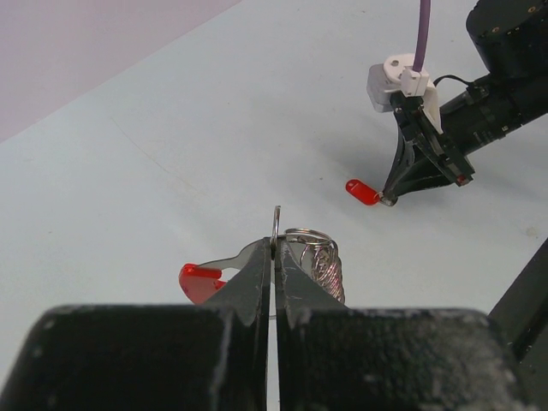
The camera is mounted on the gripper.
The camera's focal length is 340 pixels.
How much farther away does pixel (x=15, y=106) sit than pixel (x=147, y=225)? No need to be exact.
Subtracting the depth of pixel (x=147, y=225) from that of pixel (x=15, y=106) gives 10cm.
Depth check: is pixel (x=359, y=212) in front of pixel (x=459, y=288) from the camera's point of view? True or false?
false
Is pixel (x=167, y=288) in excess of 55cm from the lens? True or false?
false
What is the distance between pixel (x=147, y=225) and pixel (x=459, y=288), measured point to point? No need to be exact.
The estimated distance from pixel (x=459, y=288) to pixel (x=147, y=225) is 39cm.
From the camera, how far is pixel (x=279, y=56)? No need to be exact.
Looking through the camera, pixel (x=279, y=56) is about 60cm away.
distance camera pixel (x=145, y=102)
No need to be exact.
The estimated depth of pixel (x=145, y=102) from the camera is 57cm.
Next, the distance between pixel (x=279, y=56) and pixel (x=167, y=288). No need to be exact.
Straight-line distance, pixel (x=279, y=56) to pixel (x=167, y=288): 44cm.
